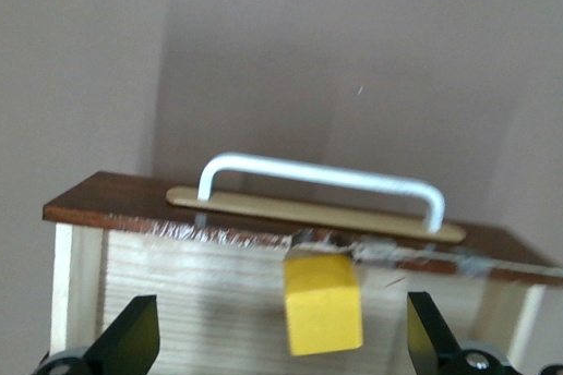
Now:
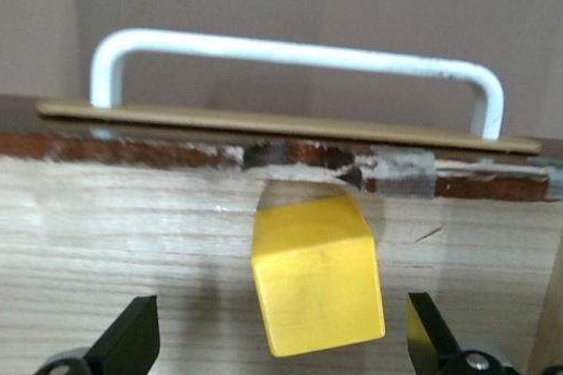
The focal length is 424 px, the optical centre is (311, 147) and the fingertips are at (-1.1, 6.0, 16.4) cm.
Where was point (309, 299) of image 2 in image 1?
[317, 322]
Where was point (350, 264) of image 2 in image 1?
[343, 302]
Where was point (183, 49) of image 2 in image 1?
[255, 169]
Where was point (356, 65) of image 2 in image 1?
[355, 184]
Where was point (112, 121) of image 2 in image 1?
[210, 210]
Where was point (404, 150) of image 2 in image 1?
[379, 240]
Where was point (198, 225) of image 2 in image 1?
[244, 266]
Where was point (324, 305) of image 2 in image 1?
[326, 326]
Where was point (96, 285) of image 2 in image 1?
[174, 300]
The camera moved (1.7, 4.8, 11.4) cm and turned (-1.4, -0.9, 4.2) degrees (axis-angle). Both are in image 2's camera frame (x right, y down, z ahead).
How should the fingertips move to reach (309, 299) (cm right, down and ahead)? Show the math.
Same point in image 1: (317, 322)
Lens distortion: small
Corrected for the turn = (317, 322) rotated by (1.4, 0.9, -4.2) degrees = (336, 309)
Parallax in x = 336 - 309 = 27 px
Pixels from centre = 336 - 311 = 25 px
Depth = (focal length × move right - pixels from centre × move ahead) / parallax = (424 × 1.7 - 25 × 11.4) / 27 = (720.8 - 285) / 27 = 435.8 / 27 = 16.1 cm
Right of the camera = (x - centre x) × depth / focal length = (309 - 311) × 16.1 / 424 = -0.1 cm
Down from the camera = (y - centre y) × depth / focal length = (299 - 147) × 16.1 / 424 = 5.8 cm
From the fingertips = (right, down, depth) - fingertips = (-0.1, 5.8, 16.1) - (-1.1, 6.0, 16.4) = (1.0, -0.2, -0.3) cm
Would the fingertips close on that exact spot? yes
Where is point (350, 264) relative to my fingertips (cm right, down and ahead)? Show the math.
Same point in image 1: (343, 302)
Lens distortion: small, but the point shifts too little to triangulate reliably
Depth by eye ≈ 16.4 cm
Right of the camera = (x - centre x) × depth / focal length = (350 - 311) × 16.4 / 424 = 1.5 cm
Down from the camera = (y - centre y) × depth / focal length = (264 - 147) × 16.4 / 424 = 4.5 cm
From the fingertips = (right, down, depth) - fingertips = (1.5, 4.5, 16.4) - (-1.1, 6.0, 16.4) = (2.6, -1.5, 0.0) cm
Would the fingertips close on that exact spot? maybe
